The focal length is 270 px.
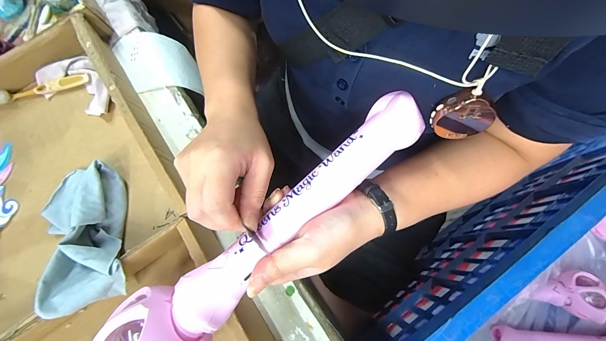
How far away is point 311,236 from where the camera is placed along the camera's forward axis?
0.21 m

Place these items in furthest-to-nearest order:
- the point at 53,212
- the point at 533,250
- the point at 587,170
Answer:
the point at 587,170 > the point at 53,212 > the point at 533,250

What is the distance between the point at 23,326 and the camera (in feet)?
0.88

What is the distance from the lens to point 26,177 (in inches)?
14.37

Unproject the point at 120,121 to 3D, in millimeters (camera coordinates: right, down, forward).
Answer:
(-257, -68, 382)

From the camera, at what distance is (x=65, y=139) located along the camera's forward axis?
1.244 ft

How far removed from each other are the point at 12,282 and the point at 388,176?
1.497 ft

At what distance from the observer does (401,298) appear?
47.9 centimetres

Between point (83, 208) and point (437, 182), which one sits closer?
point (437, 182)

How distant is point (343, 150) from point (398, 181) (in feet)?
0.21

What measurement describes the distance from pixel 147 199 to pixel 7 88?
0.919 feet

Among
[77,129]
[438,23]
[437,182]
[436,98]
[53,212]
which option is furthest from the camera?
[77,129]

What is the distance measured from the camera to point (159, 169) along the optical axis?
0.30 m

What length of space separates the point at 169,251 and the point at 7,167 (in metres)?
0.27

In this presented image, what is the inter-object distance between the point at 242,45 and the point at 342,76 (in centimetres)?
13.3

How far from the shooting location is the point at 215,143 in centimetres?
20.9

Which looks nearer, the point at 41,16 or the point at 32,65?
the point at 32,65

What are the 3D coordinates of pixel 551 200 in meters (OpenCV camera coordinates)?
(0.386, 0.046, 0.421)

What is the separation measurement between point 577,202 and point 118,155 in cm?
58.3

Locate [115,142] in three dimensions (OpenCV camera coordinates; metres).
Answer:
(-0.258, -0.039, 0.375)

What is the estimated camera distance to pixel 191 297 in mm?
218

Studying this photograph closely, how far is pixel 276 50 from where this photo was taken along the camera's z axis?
0.53 meters

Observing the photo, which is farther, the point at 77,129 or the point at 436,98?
the point at 77,129
